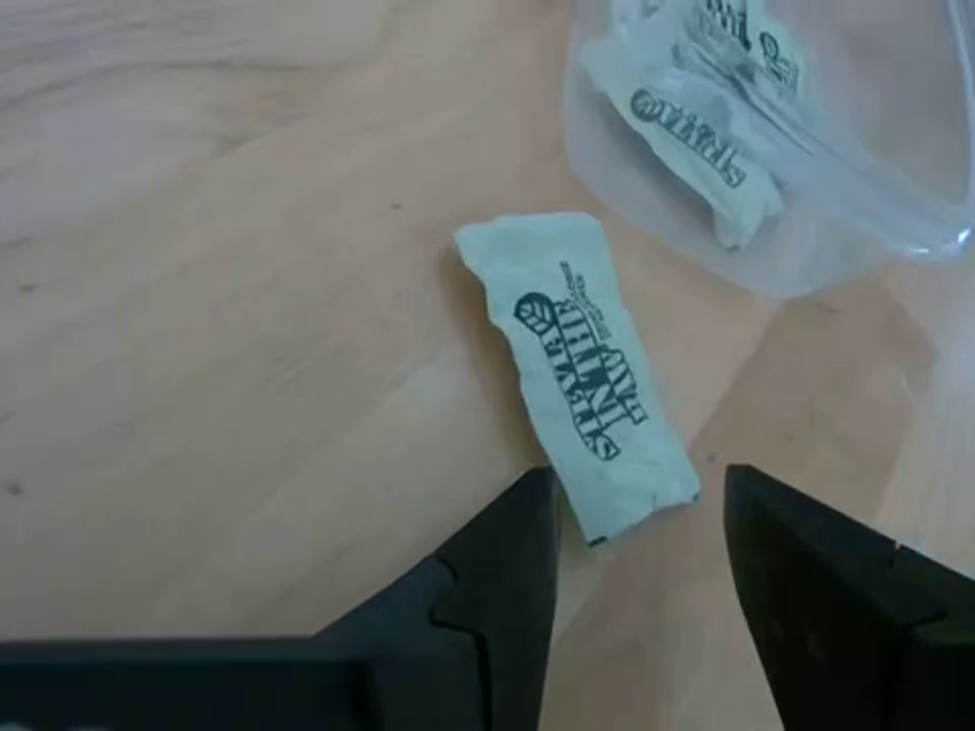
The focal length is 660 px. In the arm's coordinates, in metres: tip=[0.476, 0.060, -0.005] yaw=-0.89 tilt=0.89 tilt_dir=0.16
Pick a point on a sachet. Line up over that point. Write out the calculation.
Sachet: pixel (579, 376)
Going straight down, the gripper lands at: (627, 488)
Gap right in the image: about -0.010 m
Gap up in the image: about 0.018 m
Image right, in the arm's axes = (cos(yaw), sin(yaw)) = (cos(-0.89), sin(-0.89)) = (0.629, -0.777)
Image up, in the arm's axes = (-sin(yaw), cos(yaw)) = (0.777, 0.629)
Move = gap right * image right + gap up * image up = -0.010 * (0.629, -0.777) + 0.018 * (0.777, 0.629) = (0.008, 0.019) m
New position = tip + move = (0.476, 0.060) + (0.008, 0.019) = (0.484, 0.079) m
Distance to move = sqrt(0.008^2 + 0.019^2) = 0.021 m
Lined up before the move (within 0.02 m)? 0.021 >= 0.02, so no
